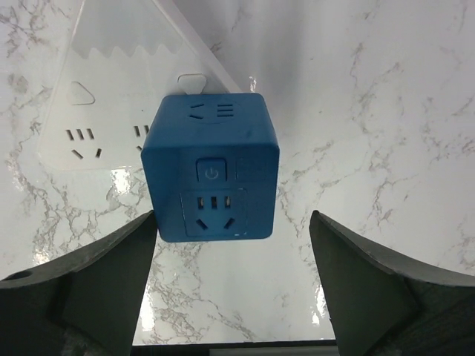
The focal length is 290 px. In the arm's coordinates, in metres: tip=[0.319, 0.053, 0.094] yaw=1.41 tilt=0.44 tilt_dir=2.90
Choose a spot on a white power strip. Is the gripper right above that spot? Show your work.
White power strip: at (136, 51)
Where the gripper would land: (232, 219)
Error right in the image: about -0.050 m
Error up in the image: about 0.079 m
Image right, in the arm's axes = (cos(yaw), sin(yaw)) = (cos(1.41), sin(1.41)) = (0.160, 0.987)
Image up, in the arm's axes = (-sin(yaw), cos(yaw)) = (-0.987, 0.160)
Move = error right * image right + error up * image up = -0.050 * (0.160, 0.987) + 0.079 * (-0.987, 0.160) = (-0.086, -0.037) m
New position = tip + move = (0.319, 0.053) + (-0.086, -0.037) = (0.233, 0.016) m
Length of the move = sqrt((-0.086)^2 + (-0.037)^2) = 0.094 m
Lined up (within 0.02 m)? 0.094 >= 0.02, so no
